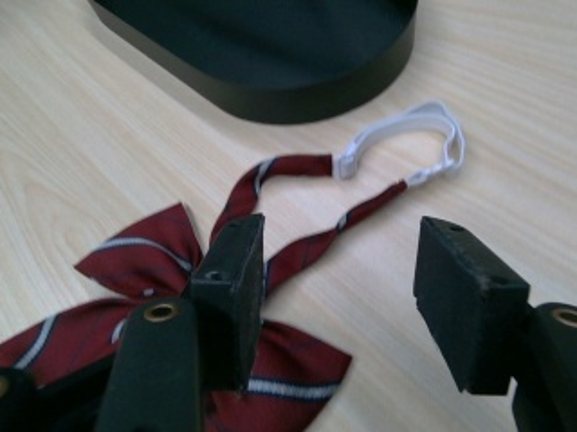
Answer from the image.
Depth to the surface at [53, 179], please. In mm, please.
245
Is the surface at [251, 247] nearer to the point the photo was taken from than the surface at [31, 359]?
Yes.
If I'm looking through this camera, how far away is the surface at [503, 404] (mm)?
145
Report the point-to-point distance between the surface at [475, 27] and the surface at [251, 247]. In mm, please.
247
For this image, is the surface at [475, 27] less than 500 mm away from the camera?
Yes.
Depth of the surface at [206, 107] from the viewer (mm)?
253
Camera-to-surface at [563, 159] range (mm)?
193
